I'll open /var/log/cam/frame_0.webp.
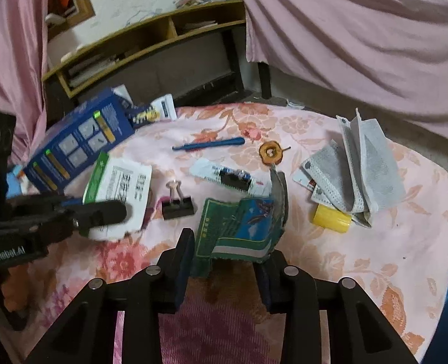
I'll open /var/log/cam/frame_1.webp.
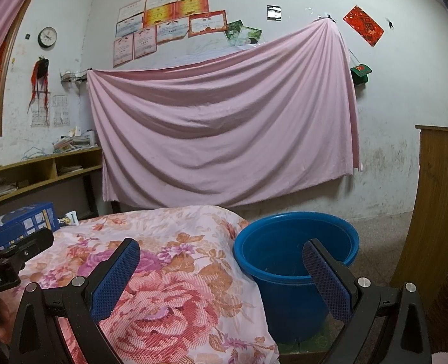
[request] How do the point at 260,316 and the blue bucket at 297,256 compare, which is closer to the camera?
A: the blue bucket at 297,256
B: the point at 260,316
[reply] B
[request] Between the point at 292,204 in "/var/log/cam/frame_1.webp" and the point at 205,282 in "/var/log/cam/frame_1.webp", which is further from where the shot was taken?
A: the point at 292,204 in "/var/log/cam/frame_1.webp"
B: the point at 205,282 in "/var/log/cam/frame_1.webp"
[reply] A
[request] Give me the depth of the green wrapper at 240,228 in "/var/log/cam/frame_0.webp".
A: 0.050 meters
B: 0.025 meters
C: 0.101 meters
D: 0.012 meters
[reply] C
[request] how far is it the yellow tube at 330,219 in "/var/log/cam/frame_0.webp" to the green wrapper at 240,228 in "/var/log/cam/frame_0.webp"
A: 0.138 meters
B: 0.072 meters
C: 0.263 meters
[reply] B
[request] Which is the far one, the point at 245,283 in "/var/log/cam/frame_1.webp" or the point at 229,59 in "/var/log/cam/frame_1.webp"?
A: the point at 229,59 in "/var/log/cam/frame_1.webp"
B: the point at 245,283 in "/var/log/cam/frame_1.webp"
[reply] A
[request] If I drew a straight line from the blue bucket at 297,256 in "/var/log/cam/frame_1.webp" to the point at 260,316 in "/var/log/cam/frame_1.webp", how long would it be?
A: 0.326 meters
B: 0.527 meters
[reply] A
